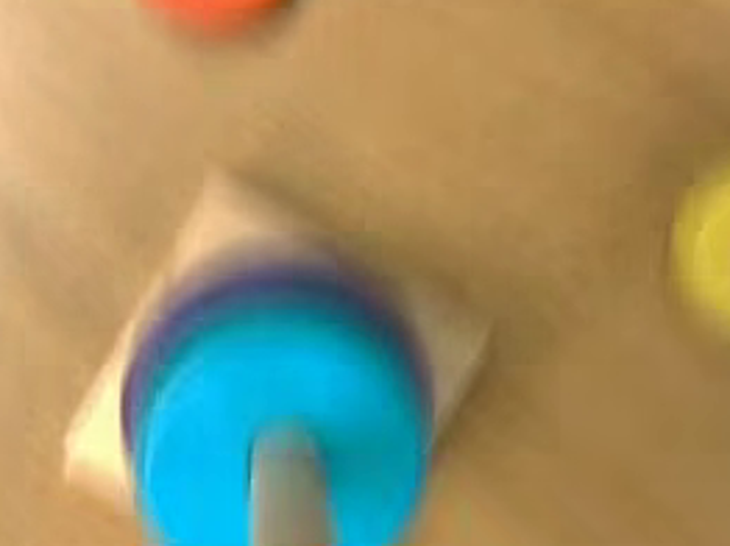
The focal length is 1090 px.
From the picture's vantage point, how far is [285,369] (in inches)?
8.83

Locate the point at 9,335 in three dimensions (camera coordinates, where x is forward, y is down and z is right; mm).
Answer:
(298, 17, -97)

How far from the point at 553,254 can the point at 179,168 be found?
0.108 metres

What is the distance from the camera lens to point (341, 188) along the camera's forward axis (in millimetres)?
301

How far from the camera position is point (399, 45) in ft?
0.975

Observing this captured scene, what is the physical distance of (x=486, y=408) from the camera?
314mm

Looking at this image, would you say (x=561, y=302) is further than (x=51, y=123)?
Yes

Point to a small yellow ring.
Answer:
[714, 254]

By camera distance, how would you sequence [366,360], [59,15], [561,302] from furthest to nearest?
[561,302], [59,15], [366,360]

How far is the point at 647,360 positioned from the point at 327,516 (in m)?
0.153

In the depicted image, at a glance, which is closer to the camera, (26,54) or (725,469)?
(26,54)

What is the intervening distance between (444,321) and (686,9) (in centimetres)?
11.4

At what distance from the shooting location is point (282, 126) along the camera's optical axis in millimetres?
297

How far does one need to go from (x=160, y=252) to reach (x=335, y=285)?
0.064 m

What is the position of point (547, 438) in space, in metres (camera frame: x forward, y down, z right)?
(0.317, 0.047, 0.052)

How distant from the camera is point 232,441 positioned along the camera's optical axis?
22.5 centimetres

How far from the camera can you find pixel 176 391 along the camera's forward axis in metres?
0.223

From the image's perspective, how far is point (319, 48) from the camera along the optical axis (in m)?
0.295
